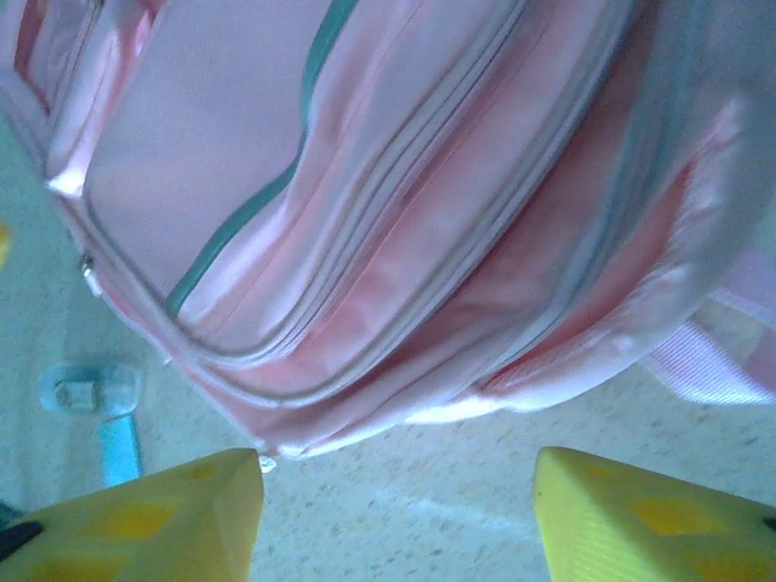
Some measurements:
fingertips to the pink backpack at pixel [378, 215]: left: 1 cm, then up: 2 cm, then forward: 9 cm
the pink strap at pixel [688, 363] horizontal side vs hand: right
the grey-green strip at pixel [335, 27] along-axis offset from the gripper tips: 12 cm
depth reading for the pink strap at pixel [688, 363]: 20 cm
Fingers up or down in cam image for the grey-green strip at pixel [335, 27]: up
